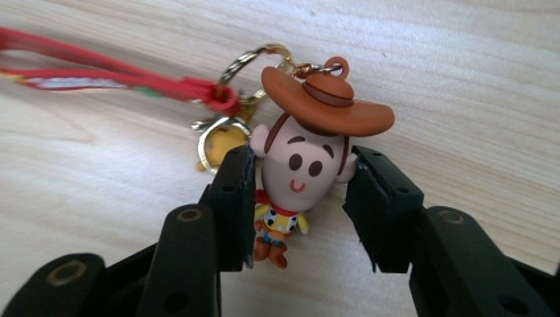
Q1. Tell me how far it is between the point at (106,68) and the point at (452,114). I need it in centimetres. No need to be exact.
A1. 14cm

Q2. Tell me the distance from the viewpoint to the point at (106,68). I need it in centimetres. No need to be exact.
A2. 11cm

Q3. How far back from the lens is the point at (16,260)? I need it in centimetres. No need to be exact.
A3. 12cm

Q4. What's the range from the camera to the point at (428,17)? I need it in centimetres. No need to be exact.
A4. 11cm

Q5. Quick check: how far is the point at (184,147) from the point at (428,17)? I need it in centimetres. No need to be exact.
A5. 11cm

Q6. Give me the range from the camera to the point at (452,114). I need it in centimetres. No need to be exact.
A6. 12cm

Q7. depth from camera for the point at (518,83)
I need it in centimetres. No need to be exact.
A7. 12cm

